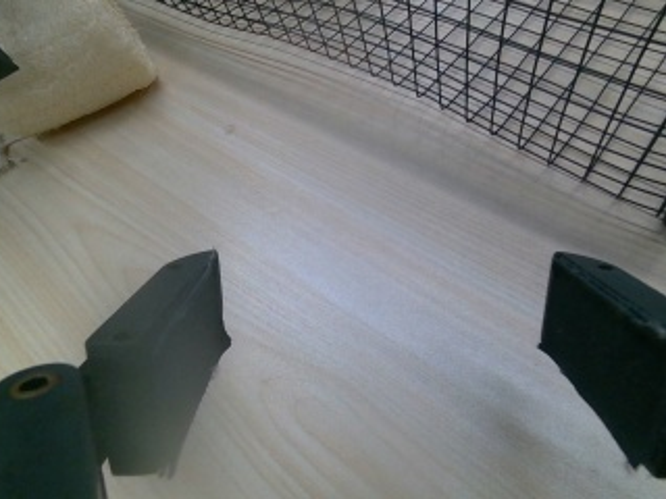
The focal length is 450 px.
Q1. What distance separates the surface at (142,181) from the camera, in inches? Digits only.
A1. 8.5

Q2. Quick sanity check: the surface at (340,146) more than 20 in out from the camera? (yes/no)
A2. no

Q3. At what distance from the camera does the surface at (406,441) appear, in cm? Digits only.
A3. 13.3

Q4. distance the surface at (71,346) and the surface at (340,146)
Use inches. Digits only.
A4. 5.3

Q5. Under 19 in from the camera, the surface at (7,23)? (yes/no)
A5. yes

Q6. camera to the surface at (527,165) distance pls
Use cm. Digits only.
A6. 17.3

